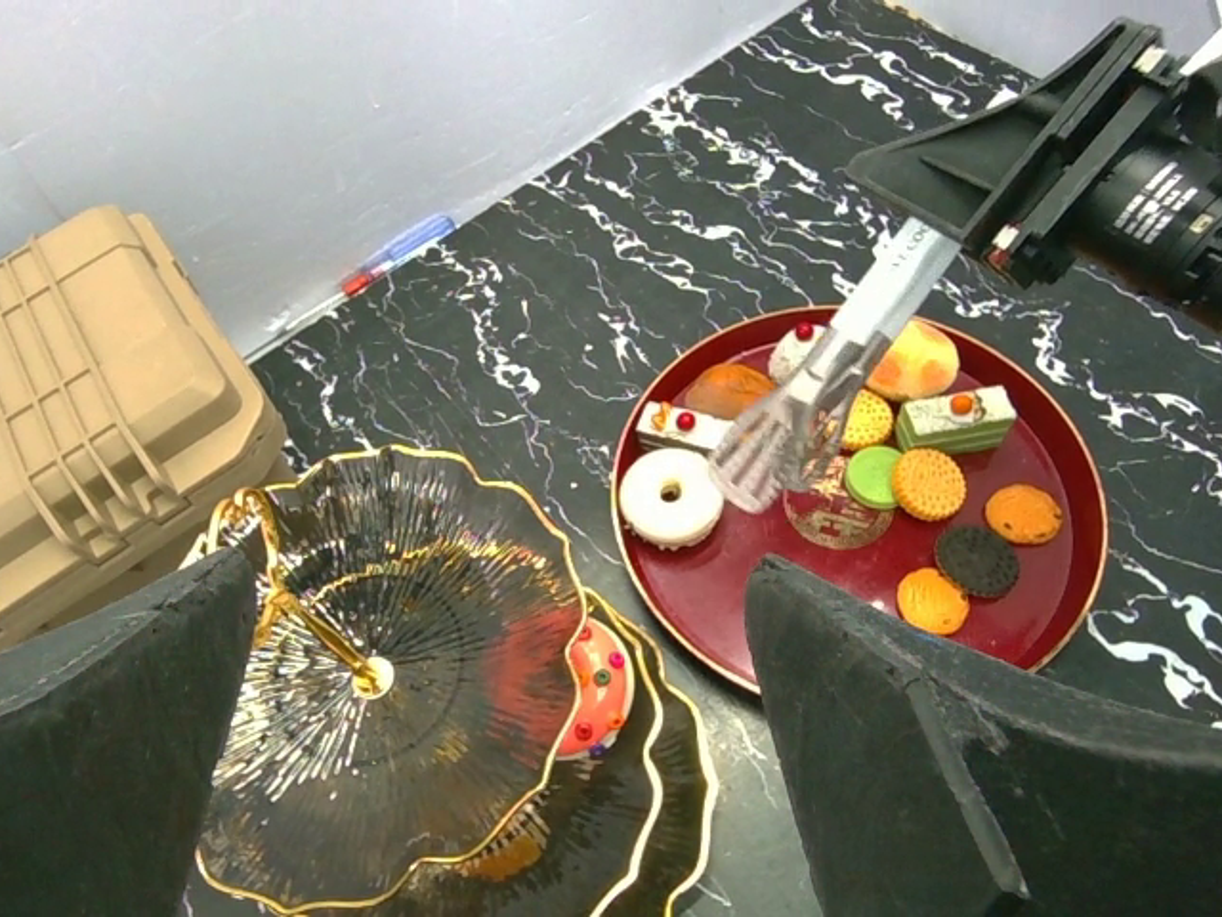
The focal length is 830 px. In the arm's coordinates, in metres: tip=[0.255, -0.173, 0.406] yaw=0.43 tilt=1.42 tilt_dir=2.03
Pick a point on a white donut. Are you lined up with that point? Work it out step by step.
White donut: pixel (669, 488)
Going straight down, the gripper lands at: (602, 800)
Gap right in the image ~ 0.049 m
Gap up in the image ~ 0.217 m
Image right, in the arm's axes = (cos(yaw), sin(yaw)) = (cos(0.43), sin(0.43)) = (0.909, 0.417)
Image up, in the arm's axes = (-sin(yaw), cos(yaw)) = (-0.417, 0.909)
Move = gap right * image right + gap up * image up = 0.049 * (0.909, 0.417) + 0.217 * (-0.417, 0.909) = (-0.046, 0.218) m
Target = tip + move = (0.255, -0.173) + (-0.046, 0.218) = (0.209, 0.045) m
Distance to move = sqrt((-0.046)**2 + 0.218**2) = 0.223 m
Lined up (within 0.02 m)? 0.223 >= 0.02, so no
